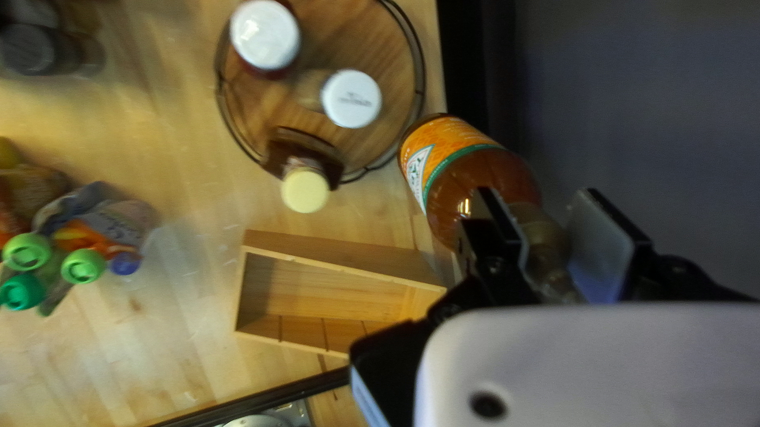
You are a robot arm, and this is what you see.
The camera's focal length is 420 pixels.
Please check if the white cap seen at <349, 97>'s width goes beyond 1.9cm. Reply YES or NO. YES.
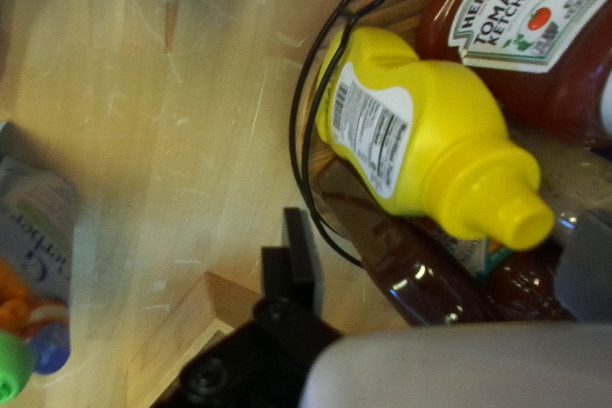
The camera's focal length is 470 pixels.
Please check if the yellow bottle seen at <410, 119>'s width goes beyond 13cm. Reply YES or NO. NO.
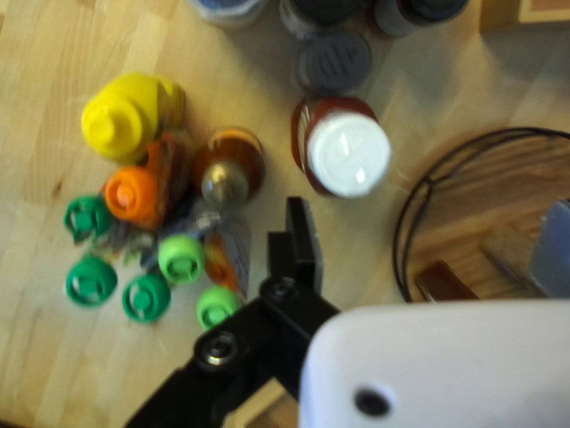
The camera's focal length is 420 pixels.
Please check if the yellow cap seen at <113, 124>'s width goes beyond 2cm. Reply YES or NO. YES.
